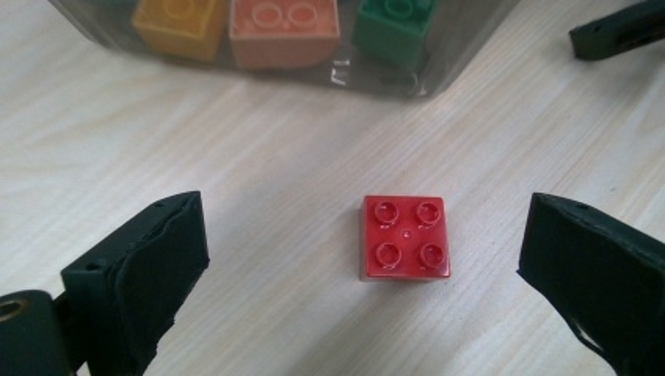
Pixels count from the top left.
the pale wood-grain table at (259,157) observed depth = 16 cm
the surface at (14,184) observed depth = 15 cm
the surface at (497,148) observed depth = 17 cm
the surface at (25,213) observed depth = 15 cm
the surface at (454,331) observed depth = 14 cm
